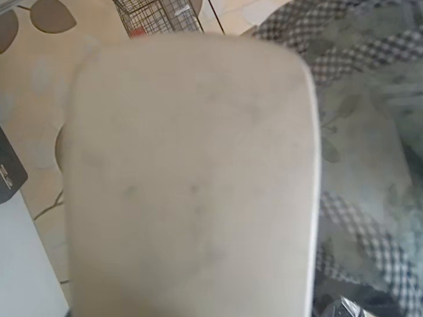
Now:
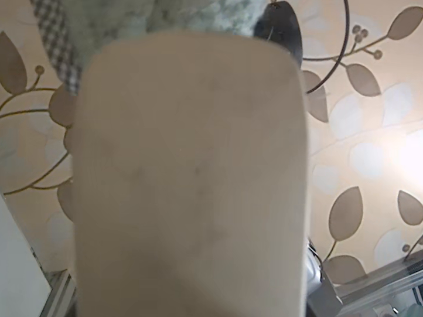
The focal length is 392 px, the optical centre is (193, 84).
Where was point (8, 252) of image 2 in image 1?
out of view
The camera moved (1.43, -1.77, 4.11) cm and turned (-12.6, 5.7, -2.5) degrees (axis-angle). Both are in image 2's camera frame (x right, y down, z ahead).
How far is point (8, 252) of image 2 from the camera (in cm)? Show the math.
Match in image 1: out of view, so can't triangulate
Depth ~ 65.1 cm
